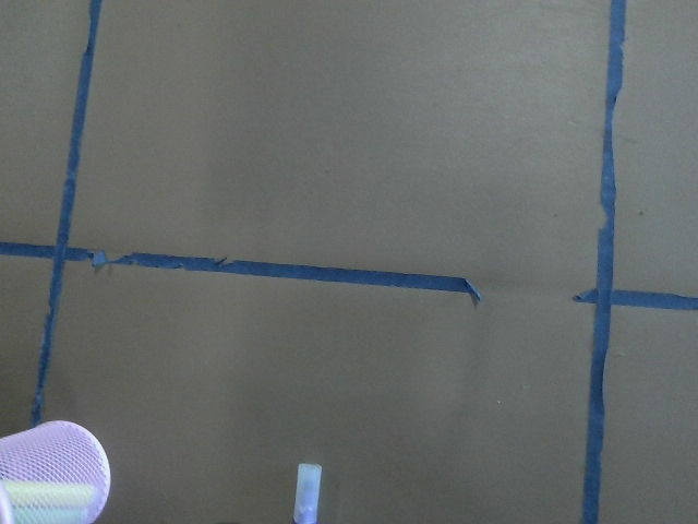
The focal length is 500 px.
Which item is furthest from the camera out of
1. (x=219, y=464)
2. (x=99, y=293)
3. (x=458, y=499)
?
(x=99, y=293)

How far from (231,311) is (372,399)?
119mm

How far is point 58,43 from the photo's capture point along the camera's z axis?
1.348 ft

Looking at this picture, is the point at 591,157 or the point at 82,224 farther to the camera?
the point at 82,224

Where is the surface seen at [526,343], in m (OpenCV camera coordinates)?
(0.119, 0.056, 0.341)

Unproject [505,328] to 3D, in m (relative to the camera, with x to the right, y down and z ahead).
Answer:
(0.106, 0.046, 0.343)

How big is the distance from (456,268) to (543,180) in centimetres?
8.5

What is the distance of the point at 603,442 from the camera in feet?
1.077

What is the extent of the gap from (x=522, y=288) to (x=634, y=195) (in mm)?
98

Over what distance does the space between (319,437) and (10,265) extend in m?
0.277

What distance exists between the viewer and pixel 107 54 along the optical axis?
404 mm

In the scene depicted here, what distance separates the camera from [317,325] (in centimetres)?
36.0

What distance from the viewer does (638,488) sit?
1.059ft

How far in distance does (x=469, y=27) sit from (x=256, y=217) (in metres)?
0.208

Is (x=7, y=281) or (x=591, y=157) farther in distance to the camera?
(x=7, y=281)

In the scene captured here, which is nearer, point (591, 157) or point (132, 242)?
point (591, 157)

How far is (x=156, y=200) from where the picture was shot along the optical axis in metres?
0.386

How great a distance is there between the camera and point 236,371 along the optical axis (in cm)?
36.5

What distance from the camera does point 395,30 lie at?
1.229 ft

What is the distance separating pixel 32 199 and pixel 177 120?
133 mm

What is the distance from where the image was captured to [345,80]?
1.233ft

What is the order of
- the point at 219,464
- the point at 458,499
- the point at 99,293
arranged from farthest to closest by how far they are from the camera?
the point at 99,293, the point at 219,464, the point at 458,499

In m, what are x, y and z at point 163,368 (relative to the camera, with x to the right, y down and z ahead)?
(-0.138, 0.080, 0.372)
